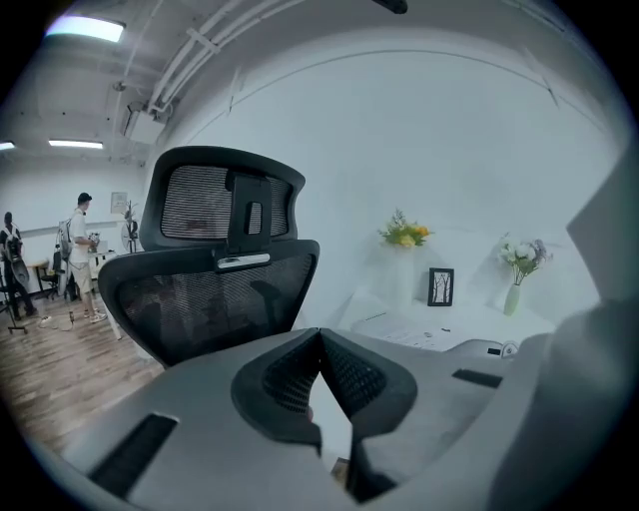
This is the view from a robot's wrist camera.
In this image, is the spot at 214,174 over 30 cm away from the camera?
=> nope
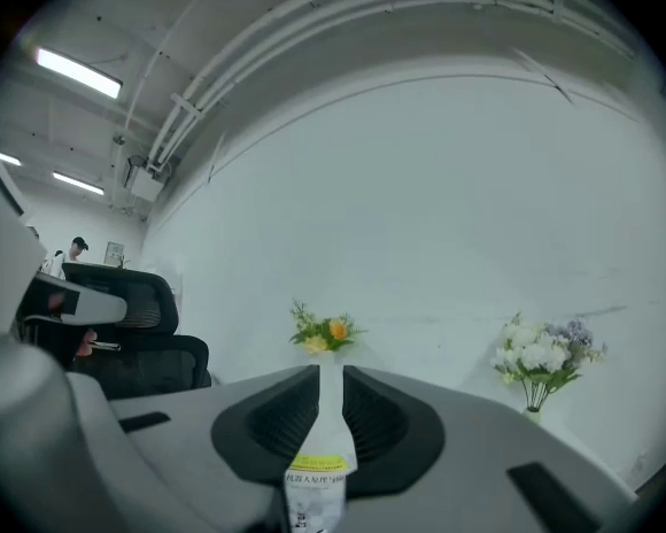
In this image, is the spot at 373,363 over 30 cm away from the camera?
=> yep
